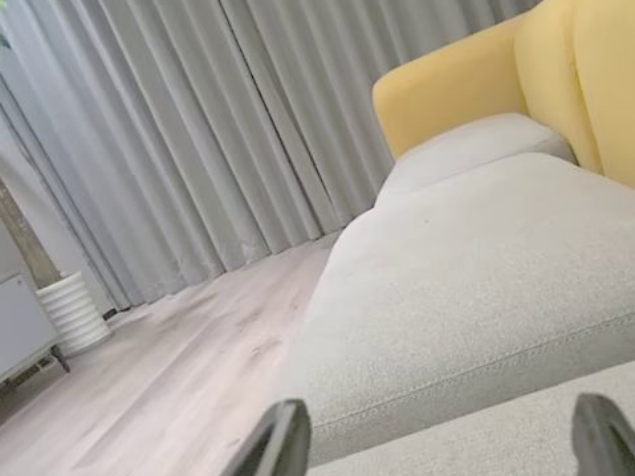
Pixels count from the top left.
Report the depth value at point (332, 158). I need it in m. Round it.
3.78 m
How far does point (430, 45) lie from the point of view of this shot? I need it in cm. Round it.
356 cm
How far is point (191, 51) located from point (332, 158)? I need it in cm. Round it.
89 cm
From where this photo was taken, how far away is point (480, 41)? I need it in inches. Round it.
108 in
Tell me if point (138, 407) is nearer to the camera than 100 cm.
nope
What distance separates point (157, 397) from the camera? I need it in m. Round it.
2.15 m
